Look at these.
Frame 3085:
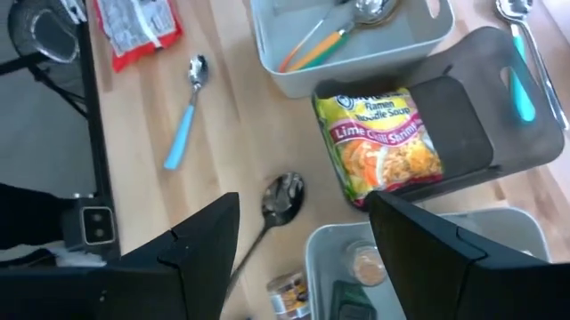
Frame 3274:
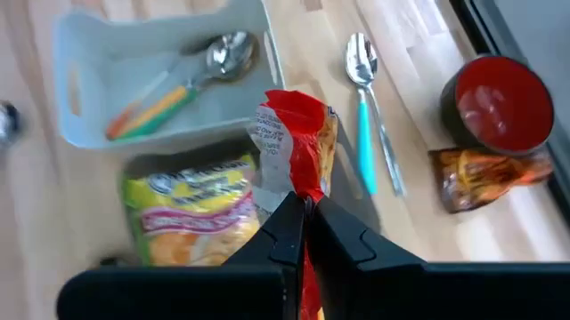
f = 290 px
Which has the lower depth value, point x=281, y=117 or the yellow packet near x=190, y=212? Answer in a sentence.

Point x=281, y=117 is in front.

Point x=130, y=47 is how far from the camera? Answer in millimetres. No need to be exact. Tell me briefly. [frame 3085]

Roughly 383 millimeters.

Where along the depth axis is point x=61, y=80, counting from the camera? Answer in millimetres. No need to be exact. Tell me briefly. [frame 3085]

Looks like 1078 millimeters.

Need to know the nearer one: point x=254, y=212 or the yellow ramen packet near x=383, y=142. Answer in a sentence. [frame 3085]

It's the yellow ramen packet near x=383, y=142.

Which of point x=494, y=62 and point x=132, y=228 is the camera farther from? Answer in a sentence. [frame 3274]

The more distant is point x=494, y=62.

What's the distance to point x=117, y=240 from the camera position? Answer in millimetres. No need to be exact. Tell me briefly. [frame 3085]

Depth: 353 millimeters.

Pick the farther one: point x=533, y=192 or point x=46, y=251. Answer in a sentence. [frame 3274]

Point x=533, y=192 is the farther one.

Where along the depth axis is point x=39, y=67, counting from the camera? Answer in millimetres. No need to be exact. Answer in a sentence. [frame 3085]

The camera is 1047 millimeters from point x=39, y=67.

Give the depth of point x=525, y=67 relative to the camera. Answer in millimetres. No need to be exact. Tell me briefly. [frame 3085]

Estimated at 261 millimeters.

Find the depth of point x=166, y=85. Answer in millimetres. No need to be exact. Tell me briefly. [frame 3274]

Approximately 331 millimeters.

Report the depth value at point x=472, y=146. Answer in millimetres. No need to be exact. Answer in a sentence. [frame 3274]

That's 310 millimeters.

